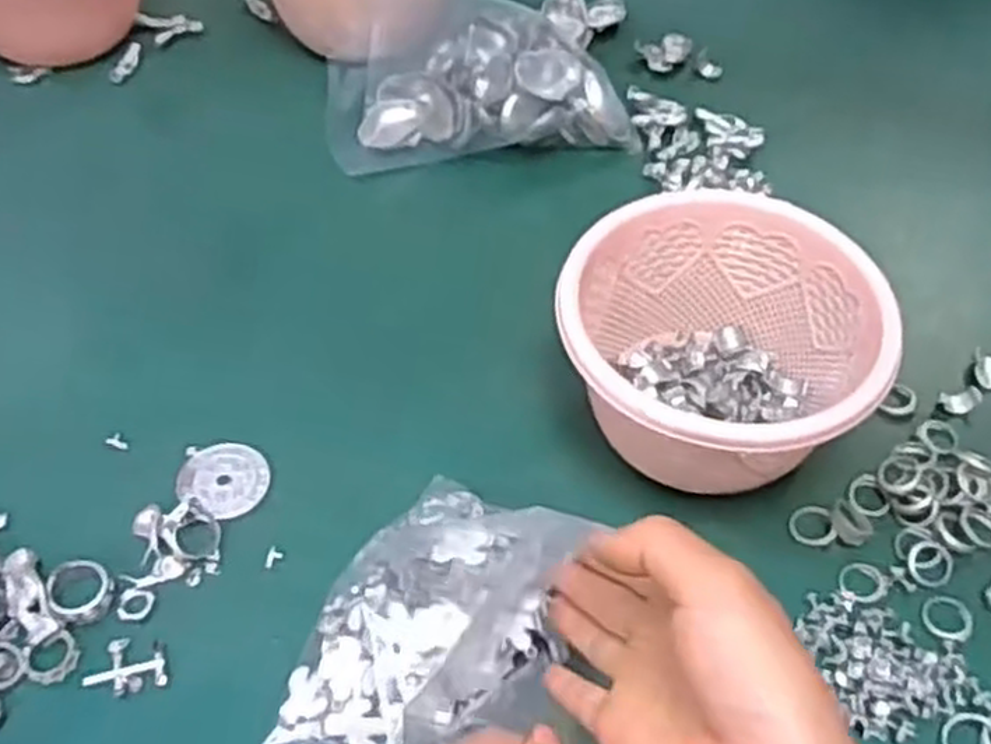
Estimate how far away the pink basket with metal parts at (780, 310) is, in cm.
49.6
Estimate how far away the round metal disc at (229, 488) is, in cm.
49.1
